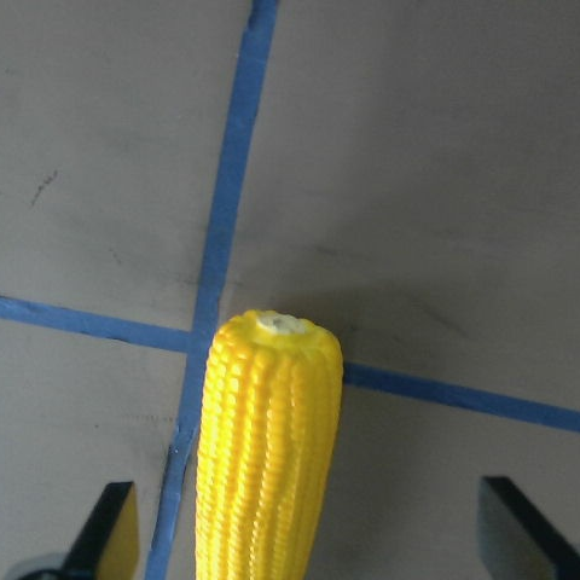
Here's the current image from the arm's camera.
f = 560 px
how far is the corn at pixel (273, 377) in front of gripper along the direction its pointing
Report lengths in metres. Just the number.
0.034
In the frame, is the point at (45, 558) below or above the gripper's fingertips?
Below.
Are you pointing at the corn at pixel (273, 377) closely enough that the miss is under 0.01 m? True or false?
False.
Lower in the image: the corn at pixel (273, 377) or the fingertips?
The fingertips.
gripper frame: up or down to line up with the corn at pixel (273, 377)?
up
